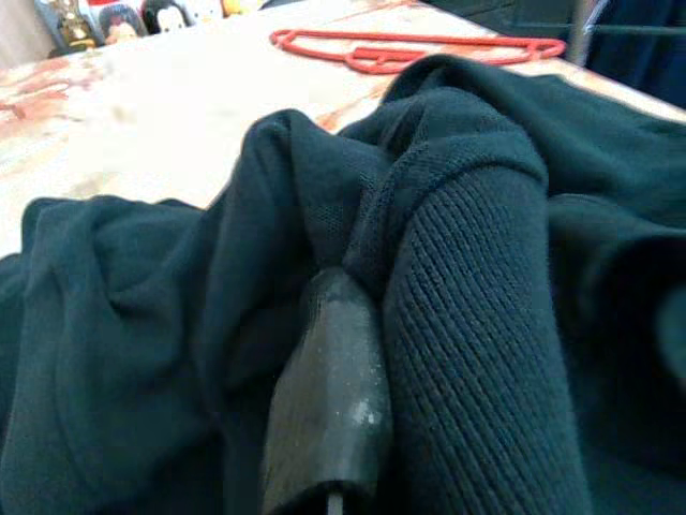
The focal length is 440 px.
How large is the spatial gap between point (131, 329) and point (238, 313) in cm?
2.8

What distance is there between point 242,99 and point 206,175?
0.124 m

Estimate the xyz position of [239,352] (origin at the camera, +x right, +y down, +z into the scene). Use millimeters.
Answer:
(-23, 21, 94)

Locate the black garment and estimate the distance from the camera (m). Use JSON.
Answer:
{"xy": [429, 215], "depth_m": 0.060}

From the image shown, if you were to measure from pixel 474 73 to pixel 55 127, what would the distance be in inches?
16.28

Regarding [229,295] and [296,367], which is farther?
[229,295]

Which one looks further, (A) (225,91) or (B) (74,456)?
(A) (225,91)

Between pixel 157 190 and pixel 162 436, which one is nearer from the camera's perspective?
pixel 162 436

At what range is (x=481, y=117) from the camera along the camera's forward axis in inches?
3.23

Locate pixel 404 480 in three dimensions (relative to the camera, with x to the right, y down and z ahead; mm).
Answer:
(7, 27, 53)

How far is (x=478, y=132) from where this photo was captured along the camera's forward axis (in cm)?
8.0

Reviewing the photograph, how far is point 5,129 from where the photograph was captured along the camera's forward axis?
40.4cm

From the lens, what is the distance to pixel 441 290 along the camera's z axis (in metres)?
0.055

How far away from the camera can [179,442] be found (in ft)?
0.309

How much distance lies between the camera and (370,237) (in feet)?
0.222

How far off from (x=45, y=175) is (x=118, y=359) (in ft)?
1.002

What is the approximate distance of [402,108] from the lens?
0.102 meters

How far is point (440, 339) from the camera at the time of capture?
5.3cm
